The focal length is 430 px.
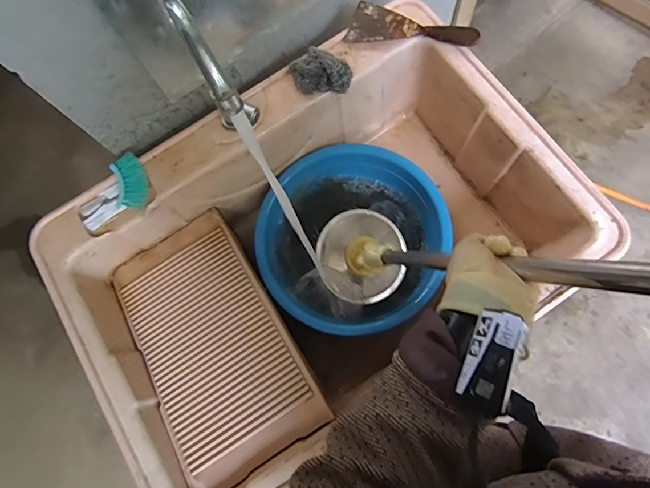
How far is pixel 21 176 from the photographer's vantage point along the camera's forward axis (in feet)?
5.873

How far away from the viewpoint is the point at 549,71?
1.559m

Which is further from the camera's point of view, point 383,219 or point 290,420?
point 383,219

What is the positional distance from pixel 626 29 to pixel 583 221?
4.626ft

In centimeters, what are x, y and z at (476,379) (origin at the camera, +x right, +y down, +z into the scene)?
(10.6, 9.4, 29.6)

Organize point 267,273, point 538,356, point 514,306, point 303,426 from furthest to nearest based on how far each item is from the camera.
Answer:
point 538,356 > point 267,273 > point 303,426 > point 514,306

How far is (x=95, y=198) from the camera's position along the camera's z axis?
0.712 metres

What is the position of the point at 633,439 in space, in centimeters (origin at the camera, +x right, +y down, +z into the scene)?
(90.7, 57.2, 124.9)

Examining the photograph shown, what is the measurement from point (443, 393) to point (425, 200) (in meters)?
0.523

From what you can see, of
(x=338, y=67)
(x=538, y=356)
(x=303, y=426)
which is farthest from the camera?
(x=538, y=356)

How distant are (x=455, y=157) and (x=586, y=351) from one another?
878mm

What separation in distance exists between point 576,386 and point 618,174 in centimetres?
73.9

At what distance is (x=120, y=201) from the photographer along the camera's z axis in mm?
680

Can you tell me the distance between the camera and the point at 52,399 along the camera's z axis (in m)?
1.504

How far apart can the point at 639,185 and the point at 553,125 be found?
0.347 m

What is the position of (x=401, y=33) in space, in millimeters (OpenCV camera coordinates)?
(130, -356, 717)

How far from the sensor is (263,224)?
80.4cm

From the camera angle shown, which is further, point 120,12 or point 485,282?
point 120,12

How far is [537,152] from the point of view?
0.654 metres

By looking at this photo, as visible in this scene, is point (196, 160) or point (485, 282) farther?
point (196, 160)

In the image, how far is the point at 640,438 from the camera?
1248 millimetres

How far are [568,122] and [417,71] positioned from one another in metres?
1.014

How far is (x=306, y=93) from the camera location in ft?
2.330
